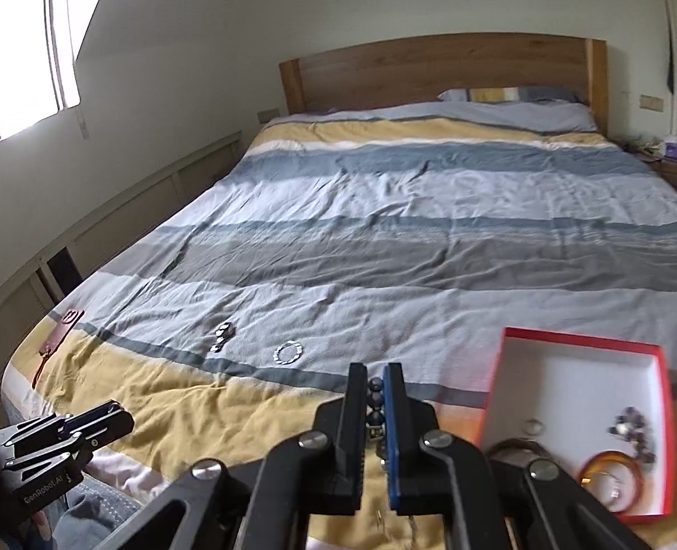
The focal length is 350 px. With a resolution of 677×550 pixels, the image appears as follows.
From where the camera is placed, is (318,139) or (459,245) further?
(318,139)

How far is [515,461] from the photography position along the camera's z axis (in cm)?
26.5

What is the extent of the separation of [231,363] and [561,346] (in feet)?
1.42

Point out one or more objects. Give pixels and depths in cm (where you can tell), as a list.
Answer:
- open red box (498, 382)
- amber bangle (612, 471)
- red tag (63, 326)
- wooden headboard (436, 68): 153.2 cm
- beaded bracelet (289, 351)
- brown bracelet (515, 448)

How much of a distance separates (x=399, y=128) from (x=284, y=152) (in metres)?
0.51

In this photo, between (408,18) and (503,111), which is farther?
(408,18)

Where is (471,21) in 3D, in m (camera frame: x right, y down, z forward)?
(0.650, -1.346, 1.343)

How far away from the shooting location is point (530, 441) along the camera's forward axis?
10.46 inches

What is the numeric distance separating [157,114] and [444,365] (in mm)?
1912

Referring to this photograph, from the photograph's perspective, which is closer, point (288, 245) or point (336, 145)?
point (288, 245)

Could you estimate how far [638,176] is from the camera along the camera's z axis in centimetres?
71.1

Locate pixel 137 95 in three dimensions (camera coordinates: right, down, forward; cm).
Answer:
(-107.9, -93.4, 140.2)

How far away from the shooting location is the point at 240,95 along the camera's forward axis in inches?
80.85

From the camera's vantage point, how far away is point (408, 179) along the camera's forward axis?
95.0 cm

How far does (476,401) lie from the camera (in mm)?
334

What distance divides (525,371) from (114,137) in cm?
183.6

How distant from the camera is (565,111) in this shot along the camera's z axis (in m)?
1.20

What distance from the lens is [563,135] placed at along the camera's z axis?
1.14 metres
